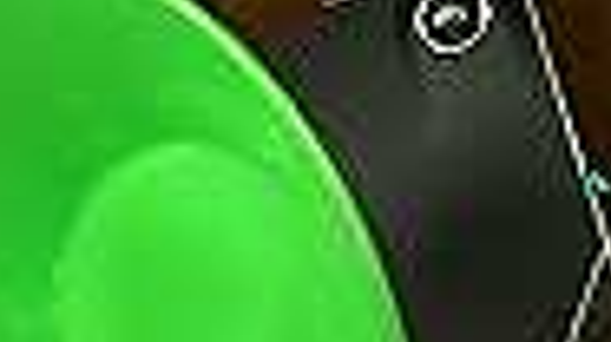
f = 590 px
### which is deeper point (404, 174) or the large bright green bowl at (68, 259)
Point (404, 174)

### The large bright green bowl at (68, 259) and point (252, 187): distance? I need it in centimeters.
Approximately 7.1 centimeters

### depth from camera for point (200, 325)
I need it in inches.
Approximately 6.6 inches

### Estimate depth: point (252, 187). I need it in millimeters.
Approximately 160 millimeters

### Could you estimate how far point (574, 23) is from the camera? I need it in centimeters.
Approximately 68.4 centimeters

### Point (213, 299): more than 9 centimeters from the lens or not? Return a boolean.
True

